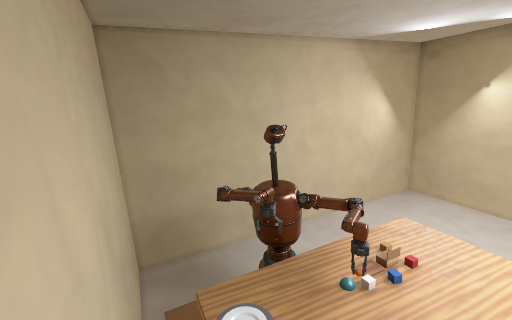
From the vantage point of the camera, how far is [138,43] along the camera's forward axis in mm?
2618

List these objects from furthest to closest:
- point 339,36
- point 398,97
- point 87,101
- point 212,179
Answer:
point 398,97 > point 339,36 > point 212,179 > point 87,101

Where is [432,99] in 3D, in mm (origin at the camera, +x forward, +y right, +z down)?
(4403, 3033, -1040)

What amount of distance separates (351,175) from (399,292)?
292.6 cm

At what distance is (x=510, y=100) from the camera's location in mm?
3504

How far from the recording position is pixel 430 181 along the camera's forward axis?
4648 millimetres

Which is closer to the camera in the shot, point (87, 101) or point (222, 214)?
point (87, 101)

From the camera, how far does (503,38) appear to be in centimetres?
347.1

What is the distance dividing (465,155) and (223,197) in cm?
428.9

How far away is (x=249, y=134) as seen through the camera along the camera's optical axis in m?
3.352

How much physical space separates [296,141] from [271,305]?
8.254 ft

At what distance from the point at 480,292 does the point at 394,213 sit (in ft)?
9.121

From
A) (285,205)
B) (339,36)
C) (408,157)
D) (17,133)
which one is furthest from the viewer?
(408,157)

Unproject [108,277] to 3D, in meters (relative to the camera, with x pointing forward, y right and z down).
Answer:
(1.174, -0.676, 0.538)

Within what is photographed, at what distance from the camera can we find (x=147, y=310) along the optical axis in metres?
2.484

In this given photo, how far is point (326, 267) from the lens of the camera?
5.888 ft

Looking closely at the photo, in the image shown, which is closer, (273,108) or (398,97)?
(273,108)

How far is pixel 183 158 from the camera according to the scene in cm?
304.0

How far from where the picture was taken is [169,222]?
311.4 cm

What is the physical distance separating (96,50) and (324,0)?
7.079 feet

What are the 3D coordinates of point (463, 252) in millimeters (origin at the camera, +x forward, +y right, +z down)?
(1868, 1513, 675)

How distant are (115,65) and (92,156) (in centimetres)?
168.3

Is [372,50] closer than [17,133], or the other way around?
[17,133]
